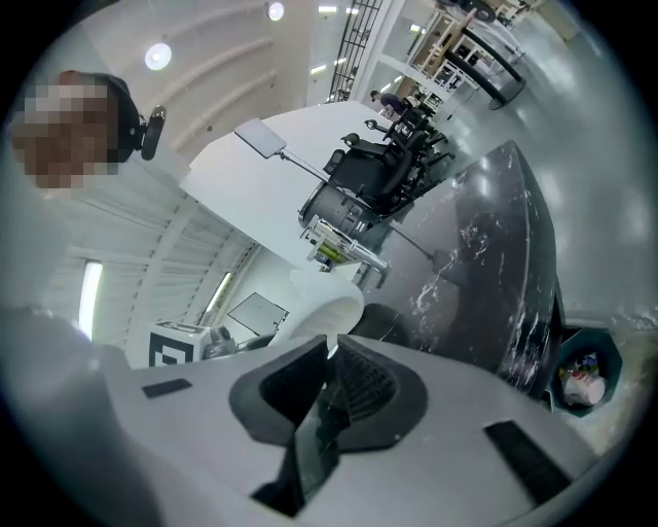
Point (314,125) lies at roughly 235.3cm from the camera.
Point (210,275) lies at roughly 313.3cm from the camera.
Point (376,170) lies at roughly 156.3cm from the camera.
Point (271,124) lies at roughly 228.1cm from the camera.
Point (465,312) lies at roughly 8.2cm from the camera.
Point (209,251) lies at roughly 281.8cm from the camera.
